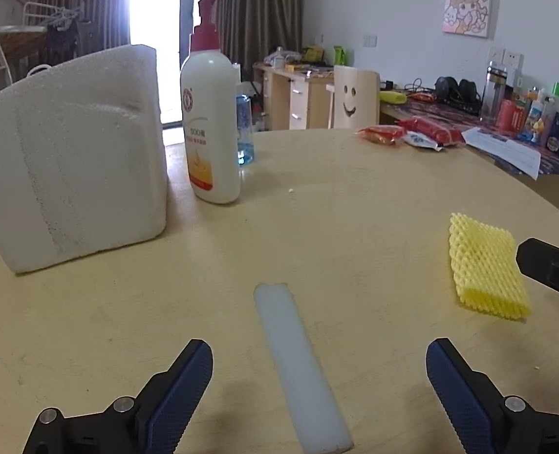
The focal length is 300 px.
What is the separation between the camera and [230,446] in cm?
10.9

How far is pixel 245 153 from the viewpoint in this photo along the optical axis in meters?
0.374

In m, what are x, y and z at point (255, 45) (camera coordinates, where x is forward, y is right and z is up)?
(3.048, -0.343, 2.112)

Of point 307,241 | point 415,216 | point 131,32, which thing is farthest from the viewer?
point 131,32

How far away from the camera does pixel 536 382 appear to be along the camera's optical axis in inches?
4.52

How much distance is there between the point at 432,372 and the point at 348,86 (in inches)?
41.91

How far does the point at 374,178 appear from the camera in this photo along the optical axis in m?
0.348

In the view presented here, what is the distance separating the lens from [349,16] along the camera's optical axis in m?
1.964

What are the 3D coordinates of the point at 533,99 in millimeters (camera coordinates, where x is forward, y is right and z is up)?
(703, 857, 487)

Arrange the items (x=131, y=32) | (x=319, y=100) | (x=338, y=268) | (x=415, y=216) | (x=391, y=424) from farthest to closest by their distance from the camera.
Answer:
(x=131, y=32)
(x=319, y=100)
(x=415, y=216)
(x=338, y=268)
(x=391, y=424)

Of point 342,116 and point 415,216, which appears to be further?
point 342,116

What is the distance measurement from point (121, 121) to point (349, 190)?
235 millimetres

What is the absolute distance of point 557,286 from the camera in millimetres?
89

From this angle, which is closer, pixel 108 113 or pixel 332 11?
pixel 108 113

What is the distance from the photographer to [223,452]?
107 millimetres

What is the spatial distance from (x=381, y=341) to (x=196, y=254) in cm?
15.0

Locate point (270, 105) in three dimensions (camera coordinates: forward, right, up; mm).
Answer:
(2427, -95, 1038)

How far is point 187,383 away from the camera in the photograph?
0.086m

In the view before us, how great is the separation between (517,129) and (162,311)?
1.154 metres

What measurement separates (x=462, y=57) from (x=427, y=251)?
1.354 meters

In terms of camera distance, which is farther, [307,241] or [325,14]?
[325,14]

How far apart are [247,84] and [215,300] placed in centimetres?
300.0

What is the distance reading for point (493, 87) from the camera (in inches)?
30.68
